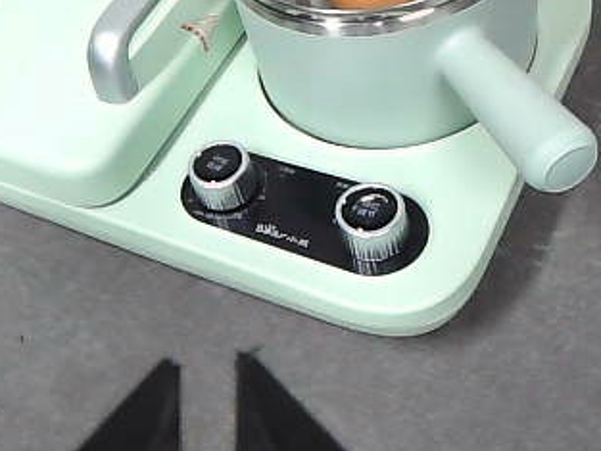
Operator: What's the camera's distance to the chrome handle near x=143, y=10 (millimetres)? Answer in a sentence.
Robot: Judging by eye, the chrome handle near x=143, y=10 is 456 millimetres from the camera.
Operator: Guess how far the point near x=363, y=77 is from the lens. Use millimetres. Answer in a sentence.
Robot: Judging by eye, the point near x=363, y=77 is 413 millimetres from the camera.
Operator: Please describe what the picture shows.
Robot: The picture shows a mint-green countertop cooking appliance with two silver-rimmed black knobs, a matching pot resting on it, and a lid or cover with a silver handle, all on a grey surface.
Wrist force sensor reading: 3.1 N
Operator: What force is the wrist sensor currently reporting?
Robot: The wrist sensor is reporting a force of 3.1 N.
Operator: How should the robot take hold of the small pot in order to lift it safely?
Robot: It should grip the pot firmly by its long side handle and keep it level while lifting.
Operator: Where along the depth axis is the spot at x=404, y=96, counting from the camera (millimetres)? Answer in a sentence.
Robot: The distance from the camera to the spot at x=404, y=96 is 422 millimetres.
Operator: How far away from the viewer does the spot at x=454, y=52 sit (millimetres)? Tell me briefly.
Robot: The depth of the spot at x=454, y=52 is 399 millimetres.
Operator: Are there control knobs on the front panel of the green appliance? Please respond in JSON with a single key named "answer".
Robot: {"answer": "yes"}
